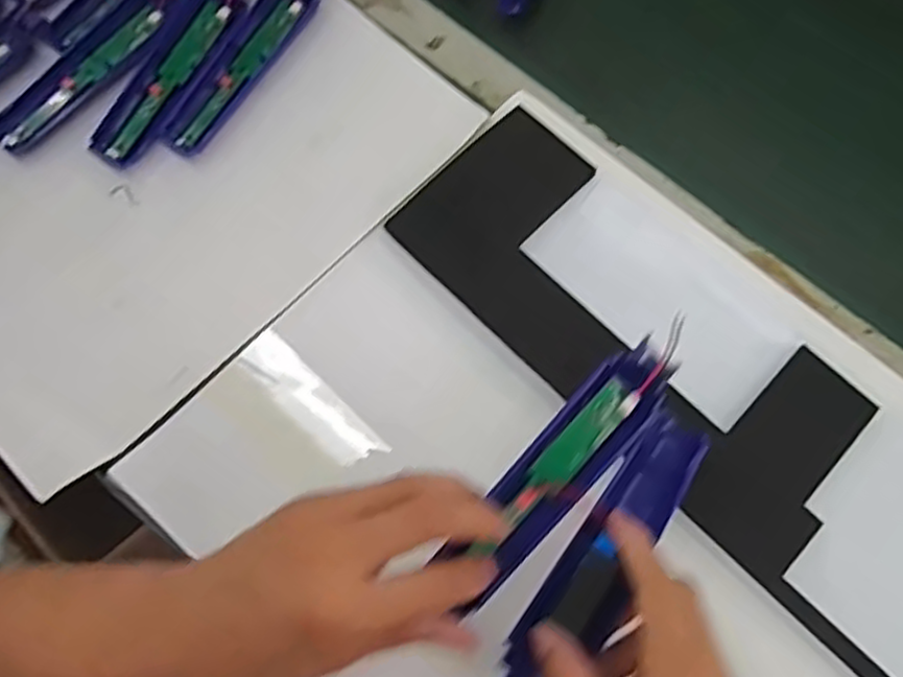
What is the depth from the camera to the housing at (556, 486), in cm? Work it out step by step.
Edge pixels: (683, 320), (472, 554)
Actual size parallel to the image plane ≈ 15.8 cm
Size in pixels = sqrt((683 - 472)^2 + (554 - 320)^2) = 315 px
Focal length ≈ 740 px
Depth = focal length * actual size / size in pixels = 740 * 15.8 / 315 = 37.1 cm
